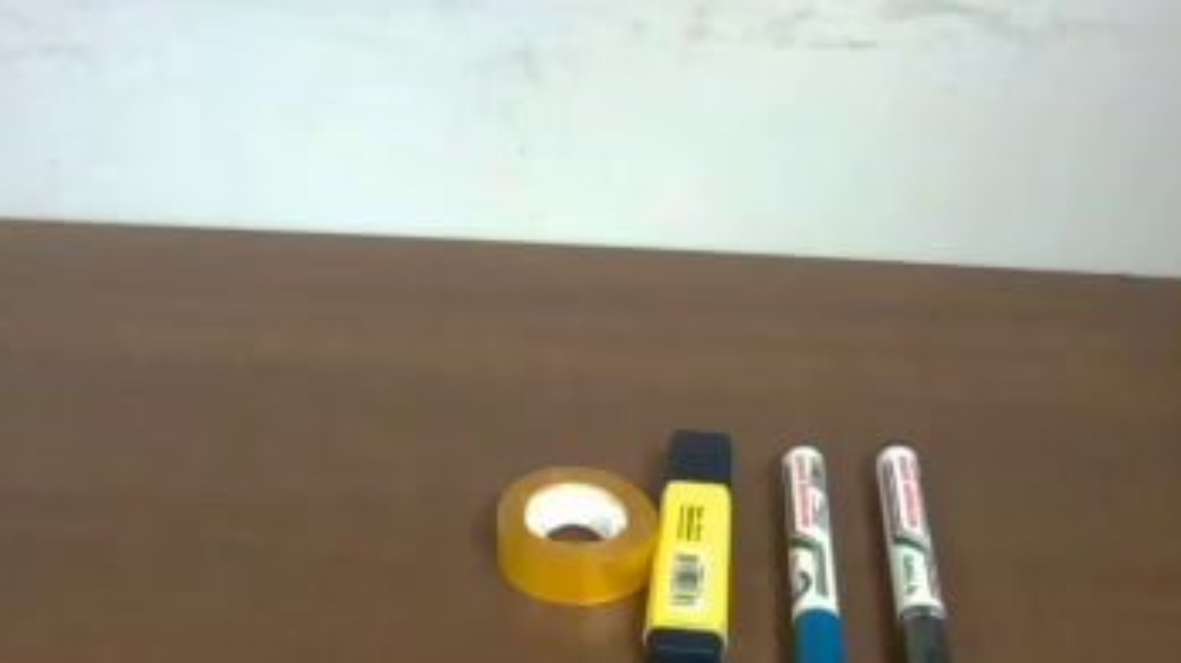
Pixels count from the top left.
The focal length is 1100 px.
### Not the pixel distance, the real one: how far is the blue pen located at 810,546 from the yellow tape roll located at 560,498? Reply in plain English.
Straight-line distance, the blue pen located at 810,546 to the yellow tape roll located at 560,498: 0.089m.

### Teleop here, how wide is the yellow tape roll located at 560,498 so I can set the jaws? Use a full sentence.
The yellow tape roll located at 560,498 is approximately 0.053m in width.

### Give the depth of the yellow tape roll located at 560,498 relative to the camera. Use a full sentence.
The image puts the yellow tape roll located at 560,498 at a depth of 0.391m.

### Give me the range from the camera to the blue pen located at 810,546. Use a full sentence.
The blue pen located at 810,546 sits 0.378m from the camera.

